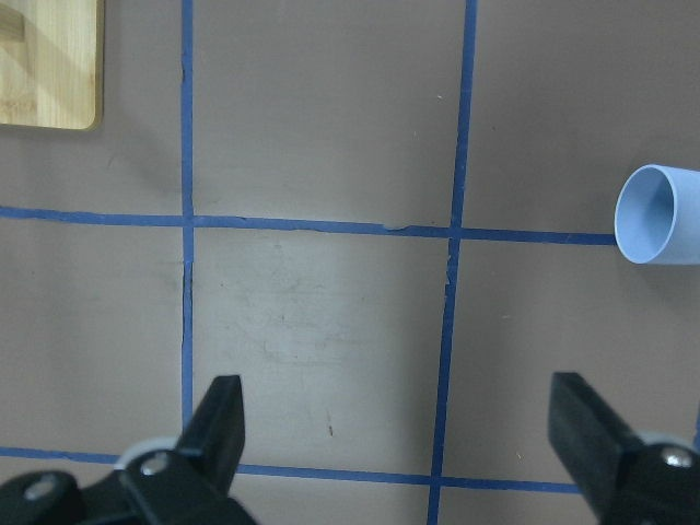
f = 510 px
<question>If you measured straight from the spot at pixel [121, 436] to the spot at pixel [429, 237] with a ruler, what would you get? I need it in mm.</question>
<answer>about 344 millimetres</answer>
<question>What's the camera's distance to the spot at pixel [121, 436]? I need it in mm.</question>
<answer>about 484 millimetres</answer>
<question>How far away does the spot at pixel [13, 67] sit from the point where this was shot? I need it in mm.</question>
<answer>about 430 millimetres</answer>
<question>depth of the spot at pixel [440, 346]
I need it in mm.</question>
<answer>about 461 millimetres</answer>
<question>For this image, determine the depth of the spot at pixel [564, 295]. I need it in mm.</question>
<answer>about 452 millimetres</answer>
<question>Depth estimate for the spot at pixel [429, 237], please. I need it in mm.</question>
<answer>about 448 millimetres</answer>
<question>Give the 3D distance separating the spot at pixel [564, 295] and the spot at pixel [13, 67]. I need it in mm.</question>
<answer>about 513 millimetres</answer>
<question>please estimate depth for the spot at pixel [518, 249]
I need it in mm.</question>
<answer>about 447 millimetres</answer>
